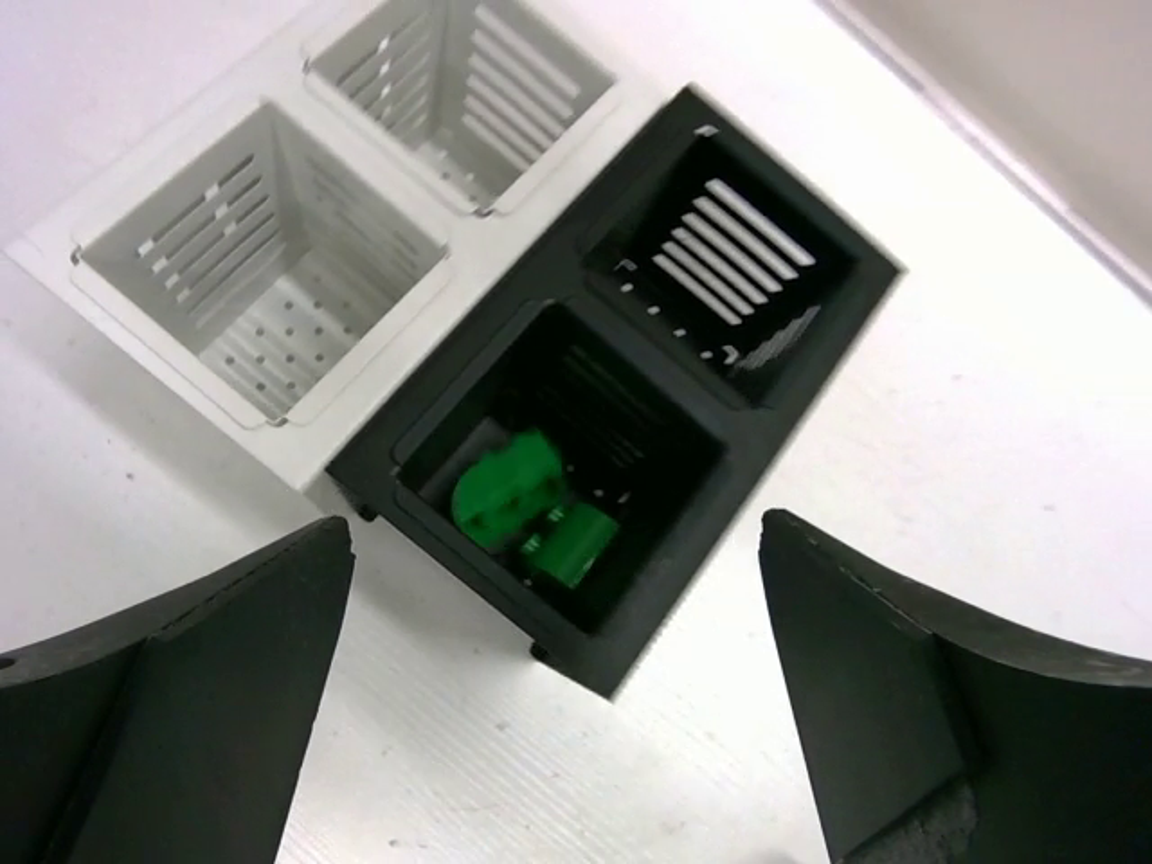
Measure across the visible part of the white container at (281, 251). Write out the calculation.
Actual size ≈ 10.5 cm
Edges: (227, 74), (474, 303)
Apparent size = √((474 − 227)² + (303 − 74)²) = 337 px
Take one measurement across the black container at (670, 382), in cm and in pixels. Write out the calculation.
Actual size ≈ 10.5 cm
Edges: (504, 278), (751, 490)
Apparent size = √((751 − 504)² + (490 − 278)²) = 326 px
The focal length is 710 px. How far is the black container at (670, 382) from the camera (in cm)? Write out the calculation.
Depth = focal length × actual size ÷ apparent size = 710 × 10.5 ÷ 326 = 22.9 cm
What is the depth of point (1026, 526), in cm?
40.6
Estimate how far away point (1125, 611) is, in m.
0.409
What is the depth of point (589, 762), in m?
0.325
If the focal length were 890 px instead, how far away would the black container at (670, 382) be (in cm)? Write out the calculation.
Depth = focal length × actual size ÷ apparent size = 890 × 10.5 ÷ 326 = 28.7 cm
